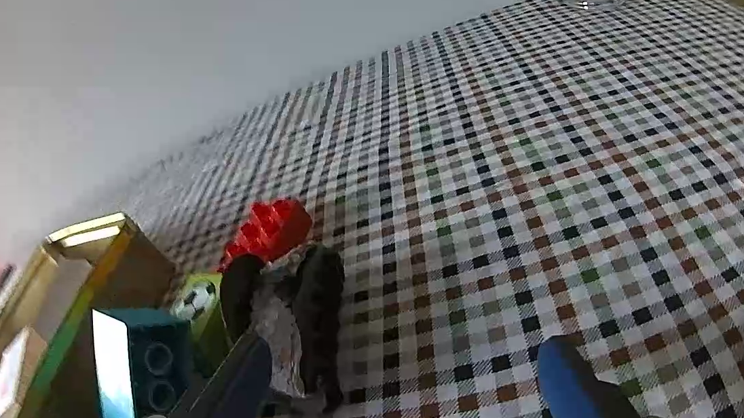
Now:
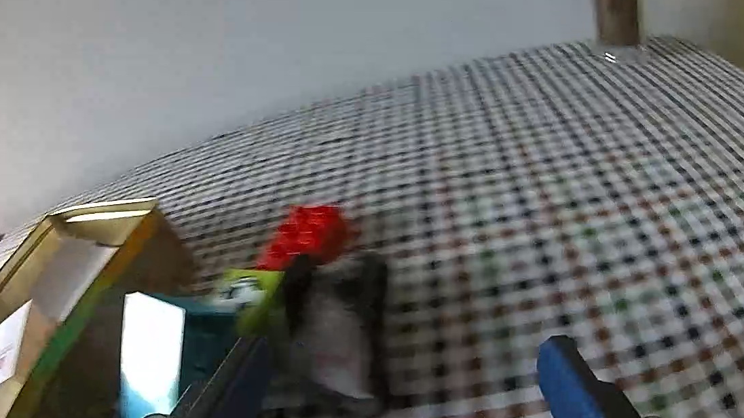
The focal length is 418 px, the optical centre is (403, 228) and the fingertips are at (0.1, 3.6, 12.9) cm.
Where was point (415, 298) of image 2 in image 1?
[370, 285]
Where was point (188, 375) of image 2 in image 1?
[148, 384]
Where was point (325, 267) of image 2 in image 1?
[273, 264]
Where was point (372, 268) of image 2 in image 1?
[313, 261]
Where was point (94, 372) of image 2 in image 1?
[86, 386]
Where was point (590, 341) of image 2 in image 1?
[552, 320]
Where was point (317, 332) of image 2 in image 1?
[261, 332]
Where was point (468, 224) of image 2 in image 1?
[427, 201]
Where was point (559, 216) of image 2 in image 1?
[524, 182]
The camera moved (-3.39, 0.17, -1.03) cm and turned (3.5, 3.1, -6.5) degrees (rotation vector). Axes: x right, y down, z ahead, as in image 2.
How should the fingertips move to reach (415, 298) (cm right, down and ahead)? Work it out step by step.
Match in image 1: (370, 285)
Lens distortion: small
Without the rotation = (370, 285) rotated by (-3.5, -3.1, 6.5) degrees = (339, 306)
Parallax in x = 339 - 415 = -76 px
Pixels from centre = 339 - 403 = -64 px
Depth = (focal length * move right - pixels from centre * move ahead) / parallax = (418 * (-3.39) - (-64) * (-1.03)) / (-76) = (-1417.02 - 65.92) / (-76) = -1482.94 / (-76) = 19.5 cm
Right of the camera = (x - centre x) * depth / focal length = (415 - 403) * 19.5 / 418 = 0.6 cm
Down from the camera = (y - centre y) * depth / focal length = (298 - 228) * 19.5 / 418 = 3.3 cm
Offset = (right, down, depth) - fingertips = (0.6, 3.3, 19.5) - (0.1, 3.6, 12.9) = (0.5, -0.3, 6.6) cm
Between the fingers? no
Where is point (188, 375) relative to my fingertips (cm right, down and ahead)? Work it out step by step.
Match in image 1: (148, 384)
Lens distortion: too large to triangulate
Depth: about 12.7 cm
Right of the camera: about -7.6 cm
Down from the camera: about 5.2 cm
Offset = (right, down, depth) - fingertips = (-7.6, 5.2, 12.7) - (0.1, 3.6, 12.9) = (-7.7, 1.6, -0.2) cm
Between the fingers? no
